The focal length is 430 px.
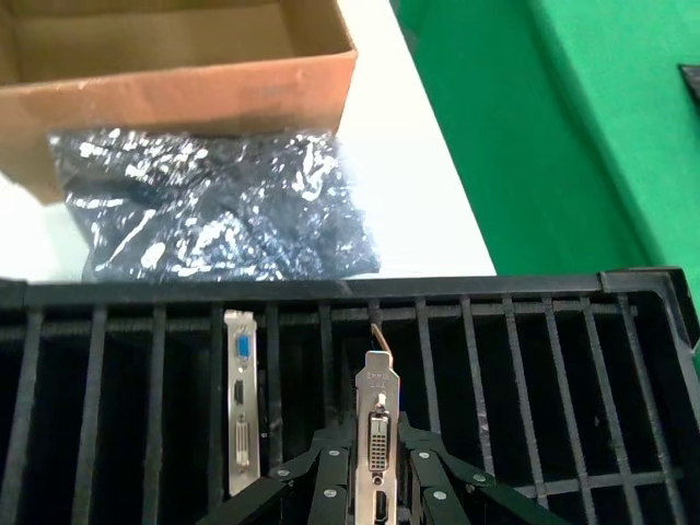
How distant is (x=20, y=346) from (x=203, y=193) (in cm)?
18.1

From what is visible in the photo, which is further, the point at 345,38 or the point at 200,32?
the point at 200,32

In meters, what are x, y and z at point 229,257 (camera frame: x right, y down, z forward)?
(-0.111, -0.007, 0.388)

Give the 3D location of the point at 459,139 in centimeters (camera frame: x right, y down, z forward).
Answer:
(24.5, -28.7, 97.5)

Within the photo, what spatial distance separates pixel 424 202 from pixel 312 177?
0.17 meters

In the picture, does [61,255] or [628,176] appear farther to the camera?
[628,176]

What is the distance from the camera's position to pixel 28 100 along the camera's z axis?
30.7 centimetres

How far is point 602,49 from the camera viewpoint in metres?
0.70

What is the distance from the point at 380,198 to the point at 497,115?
0.48 meters

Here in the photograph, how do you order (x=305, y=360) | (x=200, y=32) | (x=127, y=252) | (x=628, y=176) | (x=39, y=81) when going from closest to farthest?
(x=305, y=360) < (x=127, y=252) < (x=39, y=81) < (x=200, y=32) < (x=628, y=176)

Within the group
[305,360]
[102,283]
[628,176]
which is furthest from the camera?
[628,176]

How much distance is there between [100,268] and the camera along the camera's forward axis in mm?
366

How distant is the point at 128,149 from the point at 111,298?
0.506 feet

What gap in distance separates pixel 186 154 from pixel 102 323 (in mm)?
173

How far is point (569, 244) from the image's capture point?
2.465ft

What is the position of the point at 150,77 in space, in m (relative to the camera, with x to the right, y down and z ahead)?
(-0.151, -0.141, 0.318)

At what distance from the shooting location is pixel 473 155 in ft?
3.08

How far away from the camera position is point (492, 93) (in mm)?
852

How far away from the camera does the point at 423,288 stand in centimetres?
28.2

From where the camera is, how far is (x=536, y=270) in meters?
0.84

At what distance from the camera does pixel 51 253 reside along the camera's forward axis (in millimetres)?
418

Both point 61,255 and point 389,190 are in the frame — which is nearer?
point 61,255

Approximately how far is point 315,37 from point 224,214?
242 millimetres
